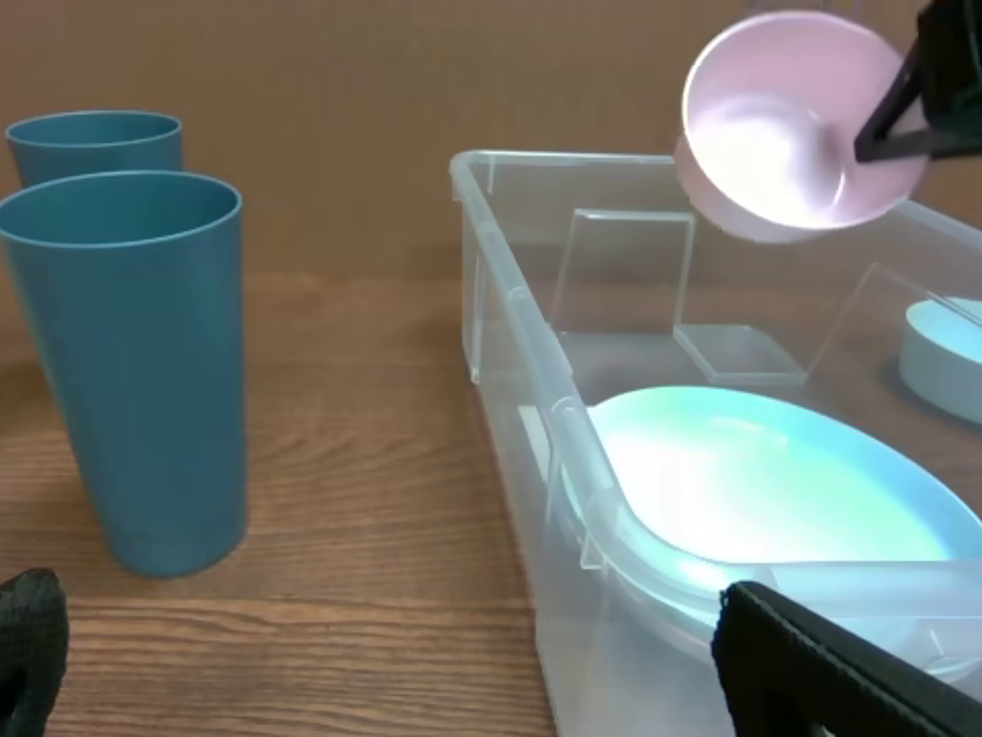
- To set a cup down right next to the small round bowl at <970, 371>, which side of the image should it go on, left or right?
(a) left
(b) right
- (b) right
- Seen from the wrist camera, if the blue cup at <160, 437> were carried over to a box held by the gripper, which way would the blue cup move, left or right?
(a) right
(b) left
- (a) right
